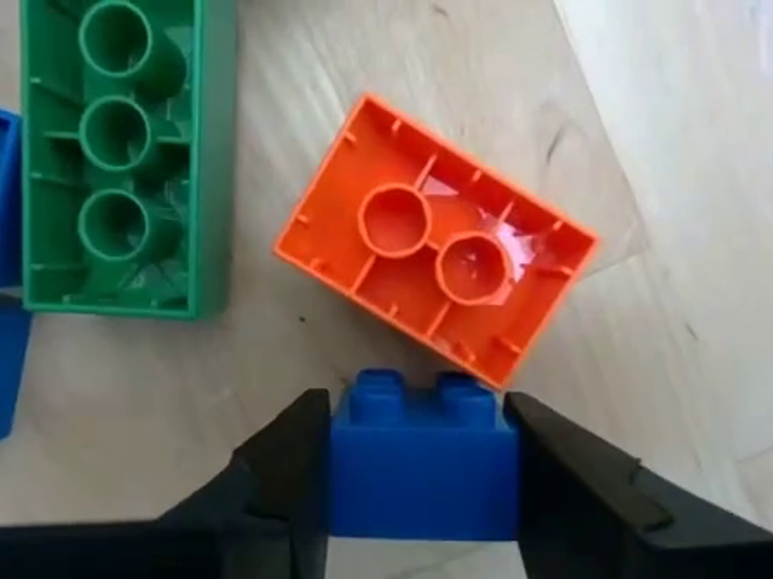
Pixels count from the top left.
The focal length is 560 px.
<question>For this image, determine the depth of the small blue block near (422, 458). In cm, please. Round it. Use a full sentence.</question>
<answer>The small blue block near (422, 458) appears at a camera distance of 9 centimetres.</answer>
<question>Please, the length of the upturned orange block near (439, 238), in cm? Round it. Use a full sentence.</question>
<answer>Lengthwise, the upturned orange block near (439, 238) comes in at around 5 centimetres.</answer>
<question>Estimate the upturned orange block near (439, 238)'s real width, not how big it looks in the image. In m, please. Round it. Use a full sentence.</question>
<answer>Measured across, the upturned orange block near (439, 238) comes to 0.03 metres.</answer>
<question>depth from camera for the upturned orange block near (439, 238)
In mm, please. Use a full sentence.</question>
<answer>From where the picture was taken, the upturned orange block near (439, 238) is about 96 millimetres away.</answer>
